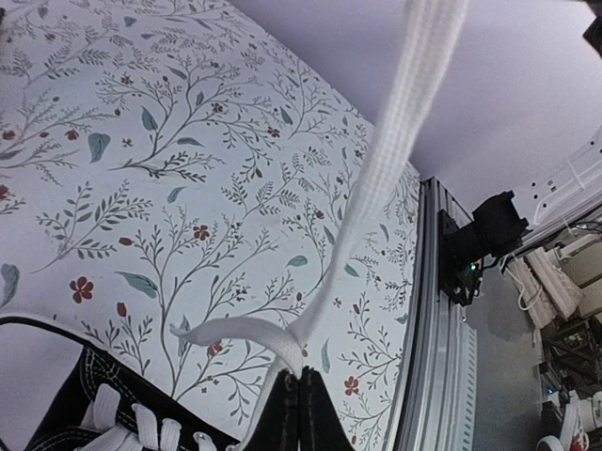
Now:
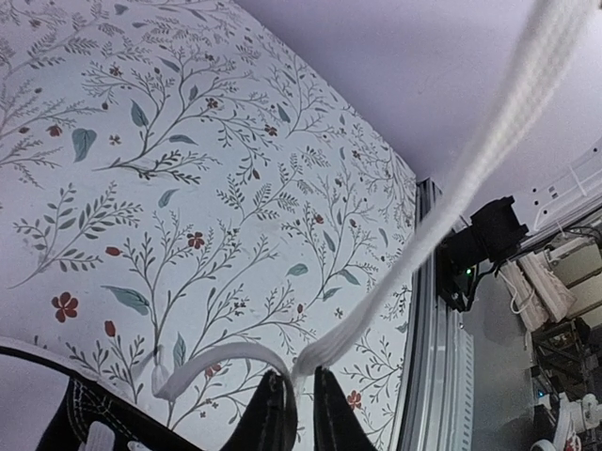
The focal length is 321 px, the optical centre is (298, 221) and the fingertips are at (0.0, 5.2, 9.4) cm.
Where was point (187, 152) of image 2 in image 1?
[194, 153]
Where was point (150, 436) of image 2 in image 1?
[154, 402]
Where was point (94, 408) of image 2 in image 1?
[104, 373]
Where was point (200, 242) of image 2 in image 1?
[205, 234]
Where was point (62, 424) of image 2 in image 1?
[75, 383]
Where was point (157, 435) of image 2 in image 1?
[160, 402]
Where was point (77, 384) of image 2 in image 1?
[90, 352]
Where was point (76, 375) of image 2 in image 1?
[89, 344]
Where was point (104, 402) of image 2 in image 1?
[113, 369]
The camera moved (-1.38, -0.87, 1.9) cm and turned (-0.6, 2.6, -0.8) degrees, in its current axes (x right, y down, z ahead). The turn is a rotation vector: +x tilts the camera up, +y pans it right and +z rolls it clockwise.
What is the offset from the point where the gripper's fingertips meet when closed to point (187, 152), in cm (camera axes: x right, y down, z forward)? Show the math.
Same point in image 1: (194, 153)
Lens distortion: small
Without the rotation = (194, 153) rotated by (0.6, -2.6, 0.8) degrees = (178, 147)
Shift in x = 178 − 187 = -9 px, too small to triangulate
Depth ≈ 25.9 cm
Right of the camera ≈ -9.4 cm
Down from the camera ≈ -5.8 cm
From the fingertips = (right, down, depth) − fingertips = (-9.4, -5.8, 25.9) − (0.0, 5.2, 9.4) = (-9.4, -11.0, 16.5) cm
Would closing now pinch that exact spot? no
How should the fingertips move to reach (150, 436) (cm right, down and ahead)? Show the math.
Same point in image 1: (154, 402)
Lens distortion: too large to triangulate
Depth ≈ 11.3 cm
Right of the camera ≈ -6.7 cm
Down from the camera ≈ 9.8 cm
From the fingertips = (right, down, depth) − fingertips = (-6.7, 9.8, 11.3) − (0.0, 5.2, 9.4) = (-6.7, 4.6, 1.9) cm
Would closing now pinch that exact spot? no
